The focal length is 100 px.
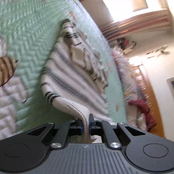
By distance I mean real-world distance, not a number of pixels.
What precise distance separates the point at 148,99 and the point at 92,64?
154.2 centimetres

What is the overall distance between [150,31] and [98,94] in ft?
9.03

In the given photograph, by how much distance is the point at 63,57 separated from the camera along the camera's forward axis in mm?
298

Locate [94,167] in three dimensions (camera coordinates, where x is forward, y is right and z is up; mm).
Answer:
(39, 4, -40)

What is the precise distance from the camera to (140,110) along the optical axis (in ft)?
3.56

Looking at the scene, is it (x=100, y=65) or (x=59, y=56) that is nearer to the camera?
(x=59, y=56)

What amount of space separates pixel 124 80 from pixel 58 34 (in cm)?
121.6

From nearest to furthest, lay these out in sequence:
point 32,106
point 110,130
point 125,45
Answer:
point 110,130, point 32,106, point 125,45

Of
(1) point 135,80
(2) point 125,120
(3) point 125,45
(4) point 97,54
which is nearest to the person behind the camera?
(4) point 97,54

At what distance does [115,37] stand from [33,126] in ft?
8.71

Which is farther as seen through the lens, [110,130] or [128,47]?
[128,47]

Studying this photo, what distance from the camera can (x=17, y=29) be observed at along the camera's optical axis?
172 millimetres

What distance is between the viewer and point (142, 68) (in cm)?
192.9

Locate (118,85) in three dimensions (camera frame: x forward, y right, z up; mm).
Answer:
(1172, 384, 24)

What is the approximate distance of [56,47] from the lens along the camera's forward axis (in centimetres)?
27.4

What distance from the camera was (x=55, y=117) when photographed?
21.1cm

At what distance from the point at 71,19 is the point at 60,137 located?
65.4cm

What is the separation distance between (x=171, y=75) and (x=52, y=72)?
2293 mm

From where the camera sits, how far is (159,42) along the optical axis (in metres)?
2.00

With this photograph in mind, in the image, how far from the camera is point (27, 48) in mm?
196

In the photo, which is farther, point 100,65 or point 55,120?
point 100,65

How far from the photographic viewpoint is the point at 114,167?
3.8cm

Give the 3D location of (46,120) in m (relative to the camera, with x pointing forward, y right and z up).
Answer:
(0.188, -0.084, -0.069)
